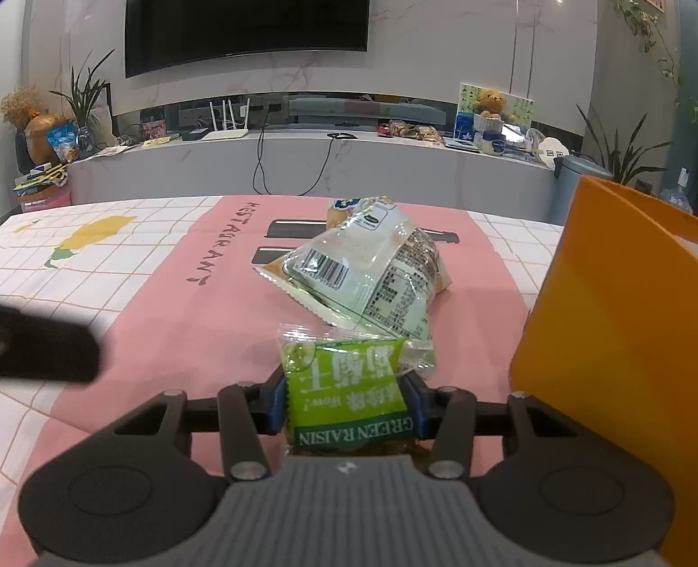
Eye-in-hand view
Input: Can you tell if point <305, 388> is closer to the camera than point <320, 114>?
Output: yes
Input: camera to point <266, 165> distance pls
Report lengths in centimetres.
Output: 124.7cm
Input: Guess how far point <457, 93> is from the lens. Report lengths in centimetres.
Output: 127.1cm
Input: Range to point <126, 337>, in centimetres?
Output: 16.5cm
